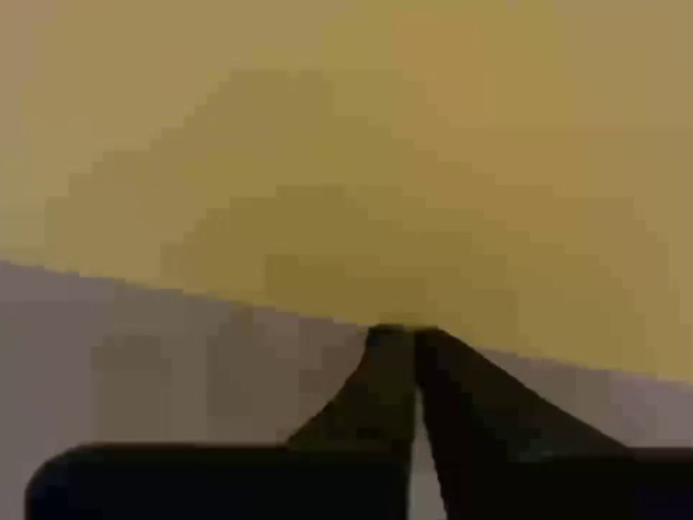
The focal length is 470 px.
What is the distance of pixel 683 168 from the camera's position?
0.366 ft

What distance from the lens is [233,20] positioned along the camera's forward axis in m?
0.10

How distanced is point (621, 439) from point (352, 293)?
7.4 cm

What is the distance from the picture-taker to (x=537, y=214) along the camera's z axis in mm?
109

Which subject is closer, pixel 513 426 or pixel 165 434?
pixel 513 426

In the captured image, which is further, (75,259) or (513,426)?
(75,259)

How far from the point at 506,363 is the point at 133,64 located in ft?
0.35

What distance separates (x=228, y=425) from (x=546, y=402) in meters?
0.07

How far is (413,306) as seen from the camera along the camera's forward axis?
10.6 cm

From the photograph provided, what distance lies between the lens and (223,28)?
0.10 meters

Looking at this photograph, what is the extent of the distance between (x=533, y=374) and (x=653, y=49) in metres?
0.09

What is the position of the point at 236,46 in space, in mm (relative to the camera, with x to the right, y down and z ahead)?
(-24, -47, 104)

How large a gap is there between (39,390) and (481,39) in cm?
12.3

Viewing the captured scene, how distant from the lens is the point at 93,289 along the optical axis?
0.327 ft

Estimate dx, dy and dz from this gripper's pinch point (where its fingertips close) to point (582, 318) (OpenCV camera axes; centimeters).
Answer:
(4.1, -0.6, 0.1)

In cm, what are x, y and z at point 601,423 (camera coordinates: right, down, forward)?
(6.1, 3.9, 10.8)

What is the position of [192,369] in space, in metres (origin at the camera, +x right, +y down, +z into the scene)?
(-0.032, 0.023, 0.100)

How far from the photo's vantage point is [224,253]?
0.10 meters

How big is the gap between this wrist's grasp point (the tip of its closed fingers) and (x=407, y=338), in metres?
0.01

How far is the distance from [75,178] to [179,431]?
5.7 centimetres

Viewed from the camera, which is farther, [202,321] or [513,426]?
[202,321]

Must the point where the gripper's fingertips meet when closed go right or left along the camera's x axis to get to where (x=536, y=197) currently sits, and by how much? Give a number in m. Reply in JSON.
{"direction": "right", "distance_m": 0.029}

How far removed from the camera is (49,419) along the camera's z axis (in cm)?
9.7

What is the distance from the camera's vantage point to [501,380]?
74mm
